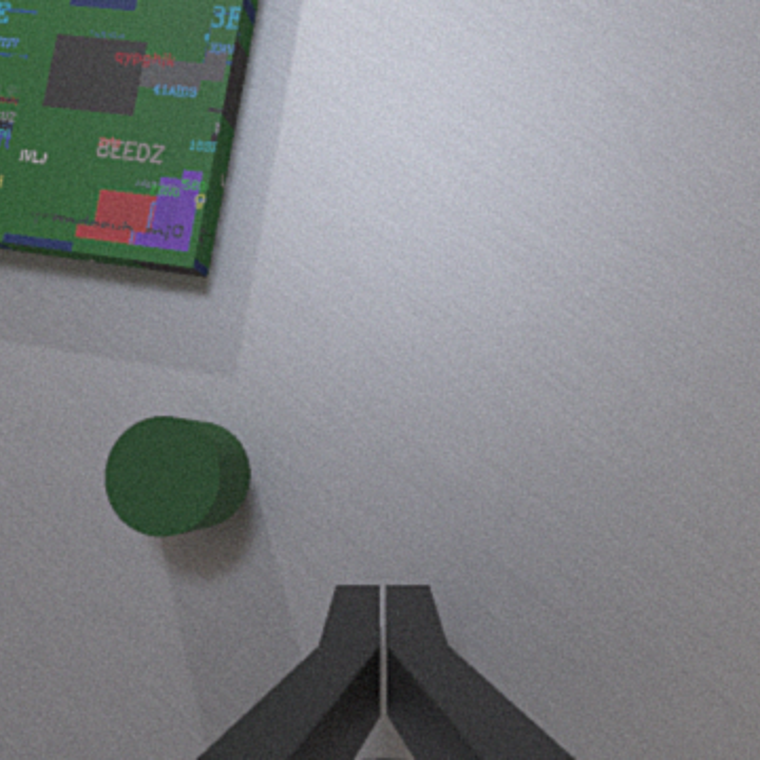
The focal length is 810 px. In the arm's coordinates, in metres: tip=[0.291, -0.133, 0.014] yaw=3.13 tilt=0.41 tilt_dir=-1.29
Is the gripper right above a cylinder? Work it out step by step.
Cylinder: pixel (176, 476)
Spot straight below the gripper: (398, 596)
Offset right in the picture ≈ -0.044 m
Offset up in the picture ≈ 0.027 m
Picture right, in the arm's axes = (cos(yaw), sin(yaw)) = (cos(3.13), sin(3.13)) = (-1.000, 0.012)
Picture up, in the arm's axes = (-sin(yaw), cos(yaw)) = (-0.012, -1.000)
Move = offset right × picture right + offset up × picture up = -0.044 × (-1.000, 0.012) + 0.027 × (-0.012, -1.000) = (0.044, -0.028) m
Target = tip + move = (0.291, -0.133) + (0.044, -0.028) = (0.335, -0.161) m
Length of the move = √(0.044² + (-0.028)²) = 0.052 m
Lined up (within 0.02 m)? 0.052 ≥ 0.02, so no
